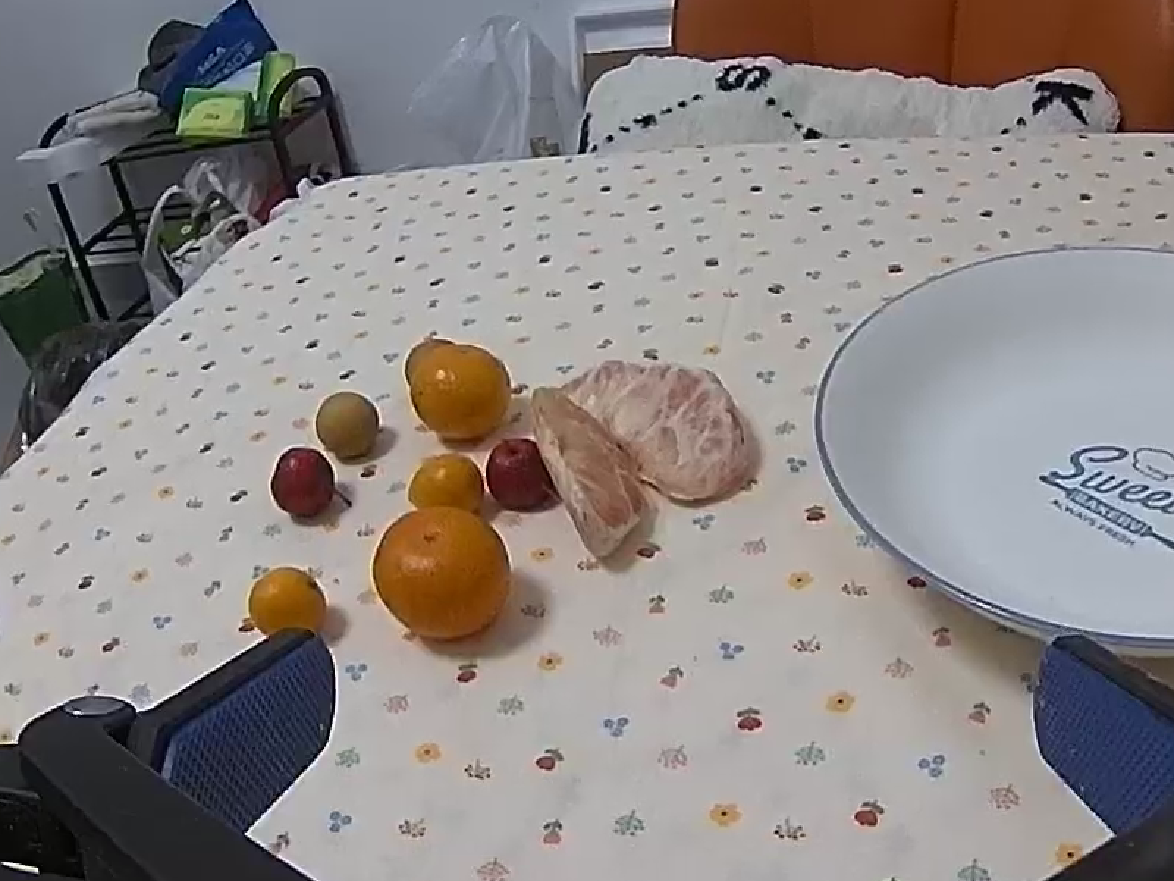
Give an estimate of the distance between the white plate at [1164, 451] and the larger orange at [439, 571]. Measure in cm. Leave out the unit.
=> 24.3
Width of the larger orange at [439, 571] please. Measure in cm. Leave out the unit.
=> 4.2
